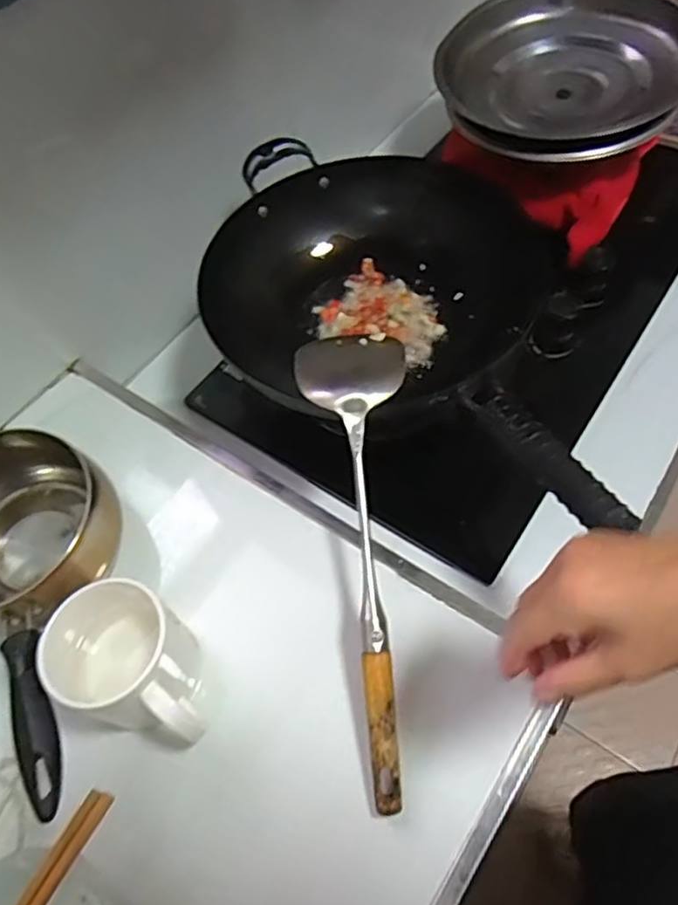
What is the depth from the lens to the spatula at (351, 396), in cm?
52.9
